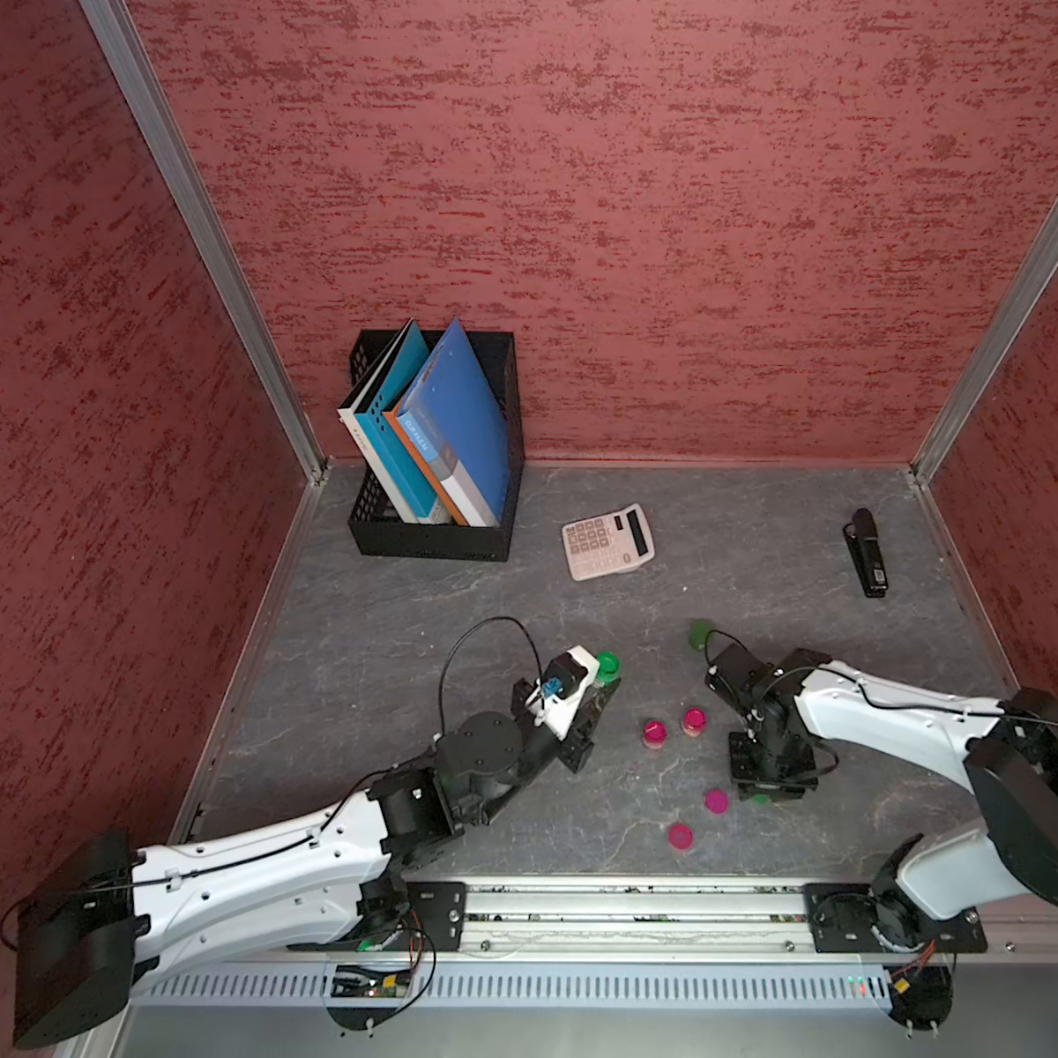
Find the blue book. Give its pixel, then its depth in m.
(457, 420), 1.063 m
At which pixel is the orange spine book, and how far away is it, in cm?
(393, 417), 87.8 cm
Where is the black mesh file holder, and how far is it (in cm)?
(376, 517), 113.7 cm
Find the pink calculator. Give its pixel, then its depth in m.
(620, 540), 1.087 m
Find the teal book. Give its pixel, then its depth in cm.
(408, 353), 96.4 cm
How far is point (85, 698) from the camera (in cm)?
70.8
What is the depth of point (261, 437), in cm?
109.4
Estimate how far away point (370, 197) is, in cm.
88.0
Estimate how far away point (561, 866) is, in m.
0.79
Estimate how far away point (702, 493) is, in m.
1.20
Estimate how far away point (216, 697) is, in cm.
96.9
